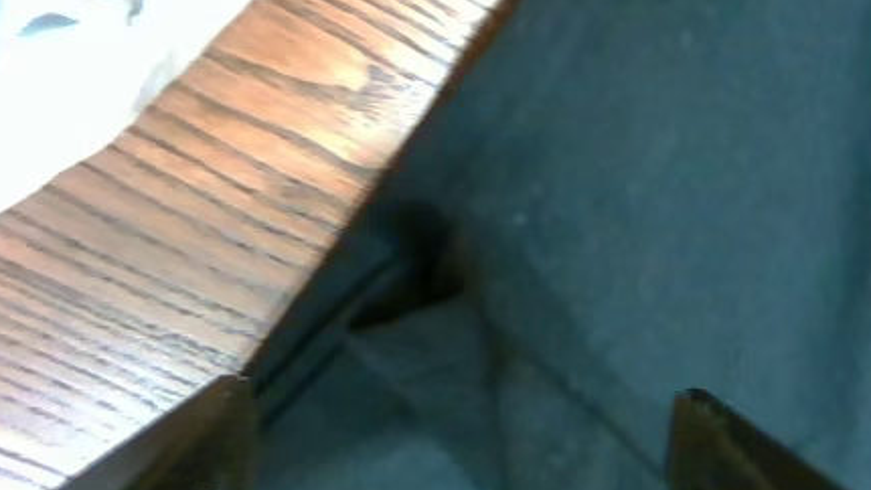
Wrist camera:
how much do we translate the arm in the plane perpendicular to the gripper's axis to target the black fabric located at (762, 152)
[centimeters] Answer in JSON. Positive means left and down.

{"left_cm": -8.0, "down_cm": -0.2}

What distance along the pointing axis separates the jaws from the black fabric located at (762, 152) in centimeters? Answer in JSON.

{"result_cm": 9.1}

